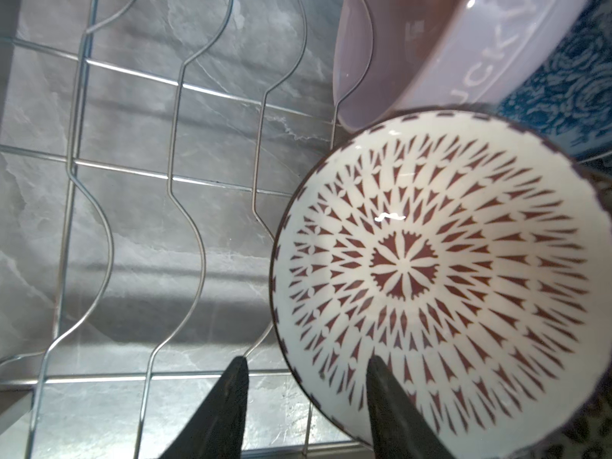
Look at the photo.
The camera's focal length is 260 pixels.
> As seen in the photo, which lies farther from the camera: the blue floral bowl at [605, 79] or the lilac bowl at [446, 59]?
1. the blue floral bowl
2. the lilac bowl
1. the blue floral bowl
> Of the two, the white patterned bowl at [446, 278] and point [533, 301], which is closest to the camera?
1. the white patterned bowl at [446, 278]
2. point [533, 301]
2. point [533, 301]
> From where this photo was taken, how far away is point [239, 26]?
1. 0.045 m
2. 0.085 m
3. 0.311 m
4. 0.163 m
4. 0.163 m
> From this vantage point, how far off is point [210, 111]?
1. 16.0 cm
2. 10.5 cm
1. 16.0 cm
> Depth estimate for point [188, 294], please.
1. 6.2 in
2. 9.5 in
1. 6.2 in
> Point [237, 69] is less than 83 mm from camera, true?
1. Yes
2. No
2. No
